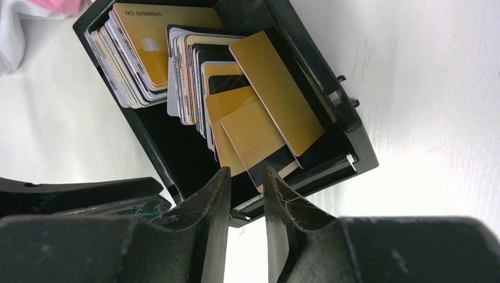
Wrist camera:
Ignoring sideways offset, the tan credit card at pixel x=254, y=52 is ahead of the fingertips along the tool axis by 0.066 meters.
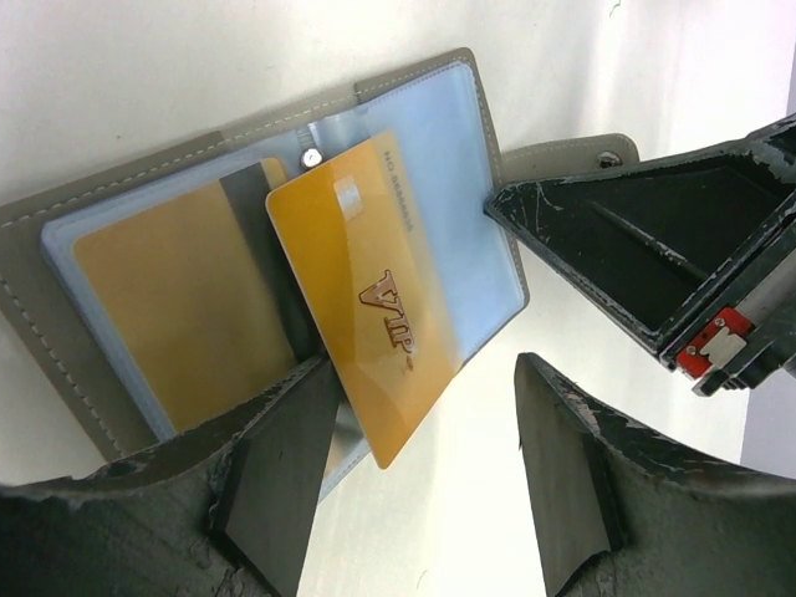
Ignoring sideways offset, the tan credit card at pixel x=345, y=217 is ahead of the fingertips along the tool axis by 0.032 meters.
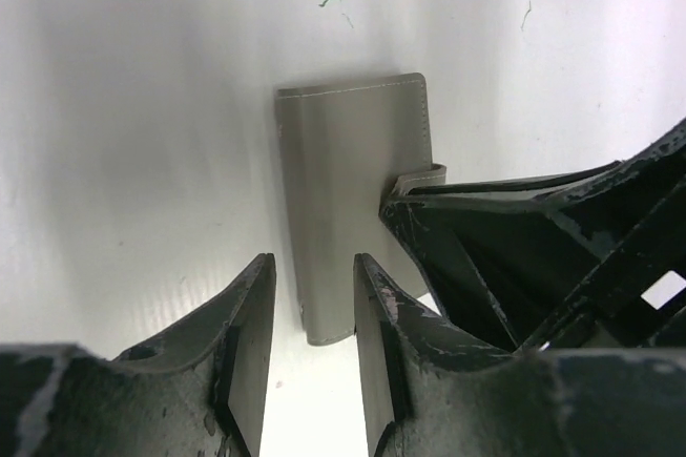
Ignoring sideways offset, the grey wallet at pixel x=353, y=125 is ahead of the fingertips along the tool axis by 0.061 meters.
